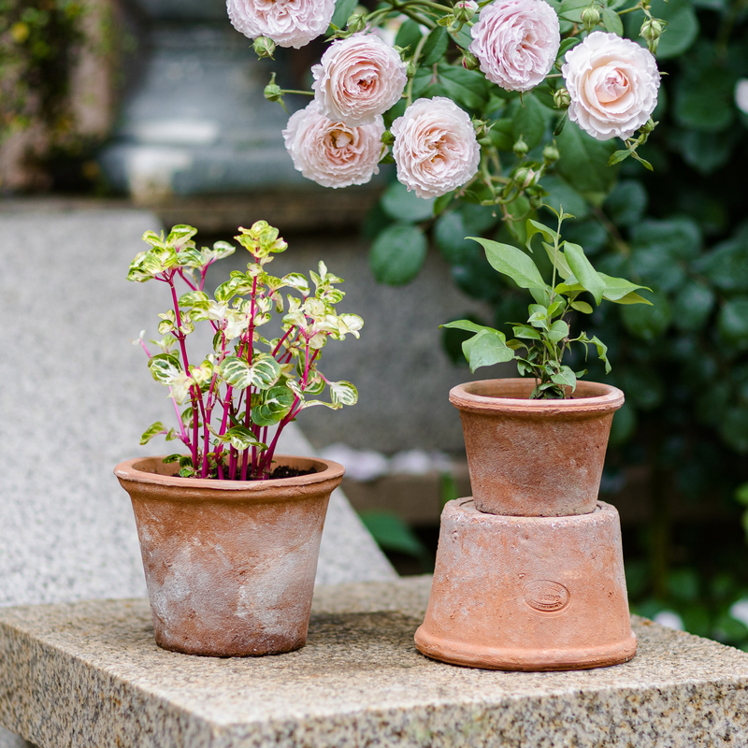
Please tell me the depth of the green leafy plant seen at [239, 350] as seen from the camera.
1214 mm
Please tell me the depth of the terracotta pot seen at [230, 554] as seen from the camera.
1174 mm
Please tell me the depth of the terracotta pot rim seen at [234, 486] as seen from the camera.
1162 mm
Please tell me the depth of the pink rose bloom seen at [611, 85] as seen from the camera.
1123 mm
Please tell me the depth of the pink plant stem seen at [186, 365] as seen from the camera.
1192 mm
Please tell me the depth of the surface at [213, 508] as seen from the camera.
1167 mm
